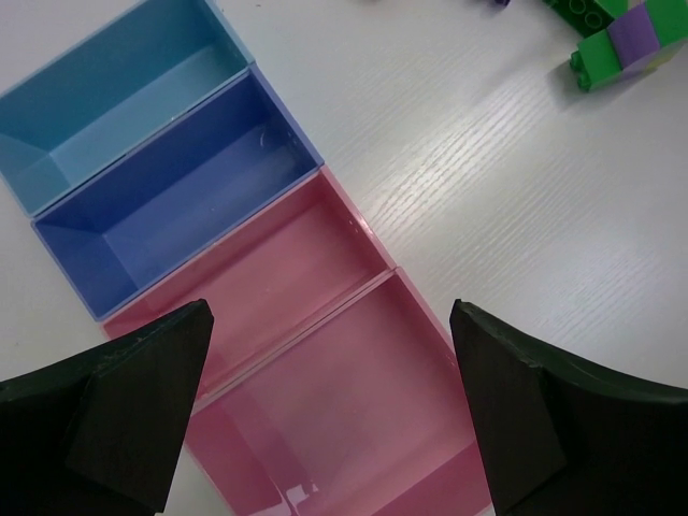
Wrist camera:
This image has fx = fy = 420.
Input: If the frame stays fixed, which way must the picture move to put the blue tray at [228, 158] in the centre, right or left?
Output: right
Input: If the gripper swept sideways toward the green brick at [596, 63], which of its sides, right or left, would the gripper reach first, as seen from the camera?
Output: left
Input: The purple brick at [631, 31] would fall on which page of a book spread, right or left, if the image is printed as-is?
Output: right
